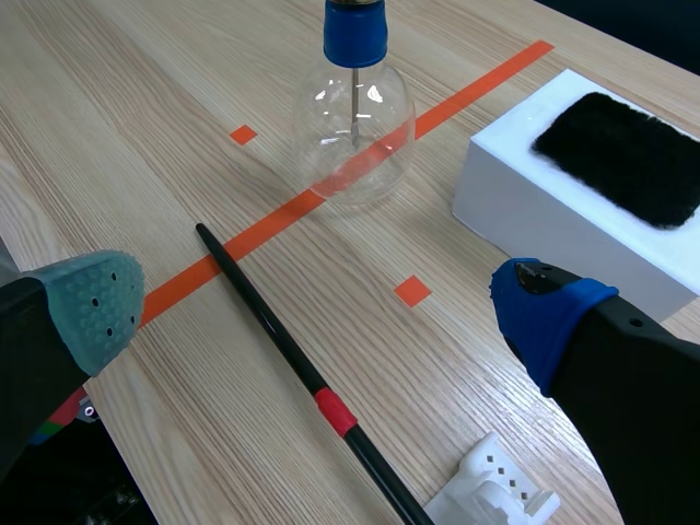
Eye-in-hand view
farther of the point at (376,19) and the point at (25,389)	point at (376,19)
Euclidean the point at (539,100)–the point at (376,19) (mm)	129
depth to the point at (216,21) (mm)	496
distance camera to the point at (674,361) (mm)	62
